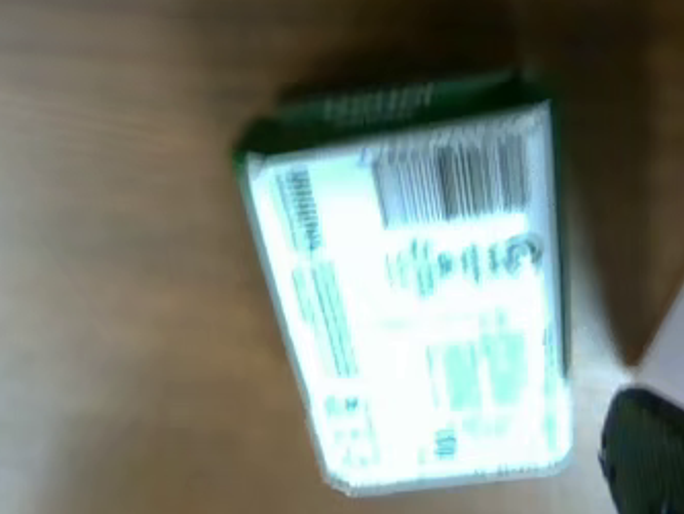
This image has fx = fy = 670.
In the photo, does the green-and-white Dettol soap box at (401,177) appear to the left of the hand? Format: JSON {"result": false}
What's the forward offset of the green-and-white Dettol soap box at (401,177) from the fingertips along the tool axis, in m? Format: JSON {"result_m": 0.045}
